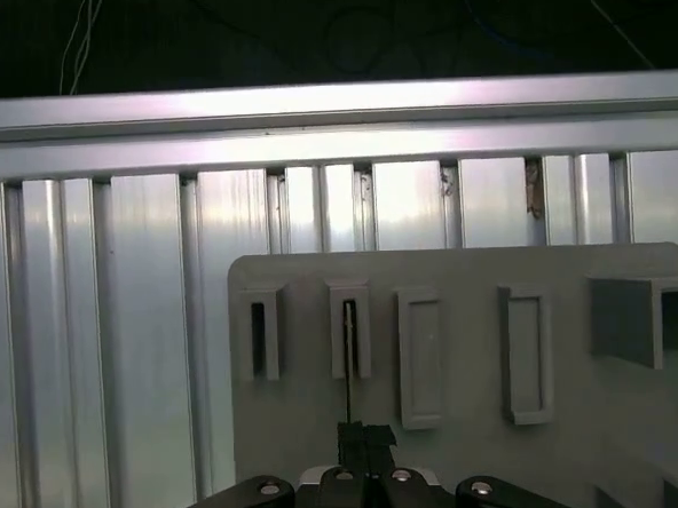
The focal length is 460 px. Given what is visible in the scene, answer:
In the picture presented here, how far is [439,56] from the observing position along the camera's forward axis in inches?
41.67

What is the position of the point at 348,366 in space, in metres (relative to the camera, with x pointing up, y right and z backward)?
(-0.044, 0.004, -0.176)

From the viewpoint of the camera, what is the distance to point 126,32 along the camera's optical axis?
1.040 metres

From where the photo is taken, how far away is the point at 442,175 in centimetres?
21.2

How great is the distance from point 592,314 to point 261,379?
0.149 meters

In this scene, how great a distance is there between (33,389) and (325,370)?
134mm

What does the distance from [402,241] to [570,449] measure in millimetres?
120

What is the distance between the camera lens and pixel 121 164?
0.205 m

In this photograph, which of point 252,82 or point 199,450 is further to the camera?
point 252,82

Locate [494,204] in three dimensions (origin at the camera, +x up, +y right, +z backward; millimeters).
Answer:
(23, 71, -210)

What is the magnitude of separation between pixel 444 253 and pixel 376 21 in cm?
100.6

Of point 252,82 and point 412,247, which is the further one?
point 252,82

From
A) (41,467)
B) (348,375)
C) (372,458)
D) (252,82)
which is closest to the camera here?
(372,458)

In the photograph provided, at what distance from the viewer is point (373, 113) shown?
0.209m

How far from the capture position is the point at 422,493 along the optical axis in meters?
0.103

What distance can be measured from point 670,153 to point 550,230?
6.8cm

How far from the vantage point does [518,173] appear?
211mm

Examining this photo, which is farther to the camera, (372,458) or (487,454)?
(487,454)

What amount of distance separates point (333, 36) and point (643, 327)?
103.4 centimetres

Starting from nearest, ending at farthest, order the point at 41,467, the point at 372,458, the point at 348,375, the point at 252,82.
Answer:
the point at 372,458, the point at 348,375, the point at 41,467, the point at 252,82

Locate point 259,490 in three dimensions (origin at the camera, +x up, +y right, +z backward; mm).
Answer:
(-55, -18, -103)

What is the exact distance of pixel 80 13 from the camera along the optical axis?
1041mm

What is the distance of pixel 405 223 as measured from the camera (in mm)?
208
